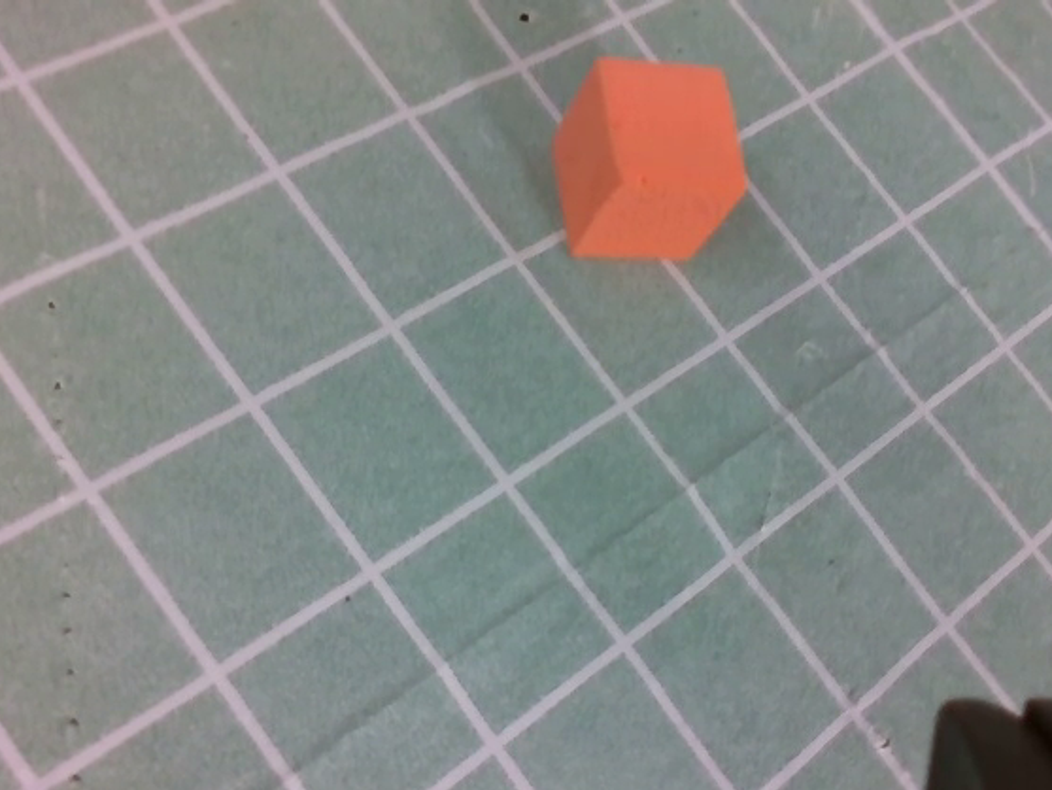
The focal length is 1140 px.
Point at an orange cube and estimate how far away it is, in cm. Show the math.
Pixel: (646, 163)
Edges: (645, 258), (656, 62)
Span in the image = sqrt((656 - 645)^2 + (258 - 62)^2) = 196 px
True span: about 5.1 cm
Depth = focal length * true span / span in the image = 1140 * 5.1 / 196 = 29.7 cm
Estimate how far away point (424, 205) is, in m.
0.301
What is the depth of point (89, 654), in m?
0.240
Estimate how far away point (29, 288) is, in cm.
26.0
